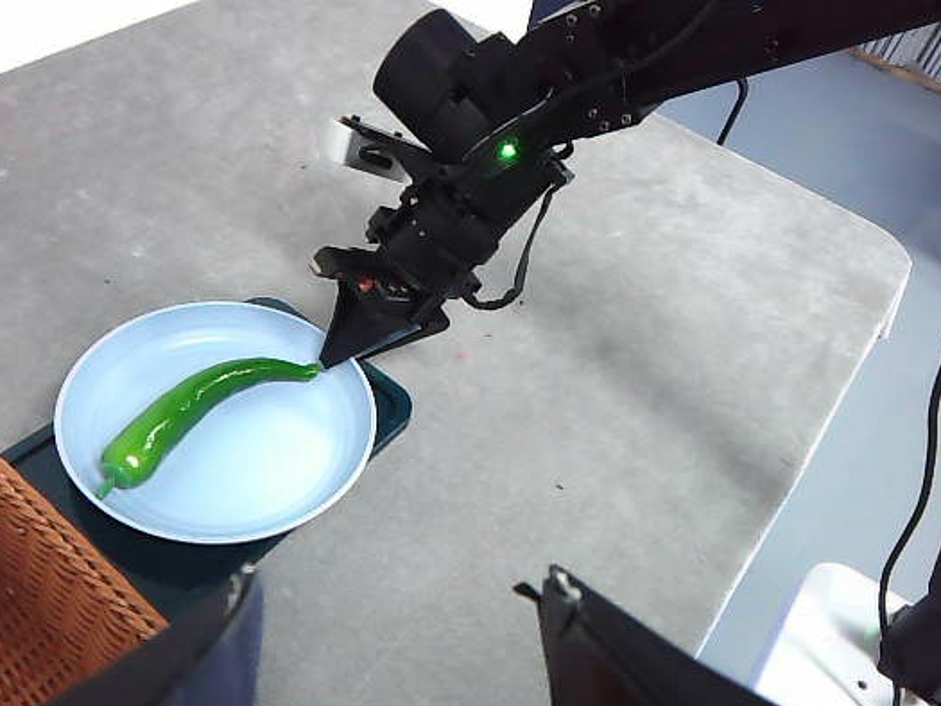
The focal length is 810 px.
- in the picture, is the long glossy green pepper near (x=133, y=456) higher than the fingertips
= yes
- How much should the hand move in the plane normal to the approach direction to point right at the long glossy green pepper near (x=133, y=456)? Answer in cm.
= left by 16.5 / down by 11.6
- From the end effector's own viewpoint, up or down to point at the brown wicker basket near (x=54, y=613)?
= down
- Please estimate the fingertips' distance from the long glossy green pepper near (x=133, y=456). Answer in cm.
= 40.0
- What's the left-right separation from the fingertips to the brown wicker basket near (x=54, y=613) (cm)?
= left by 18.3
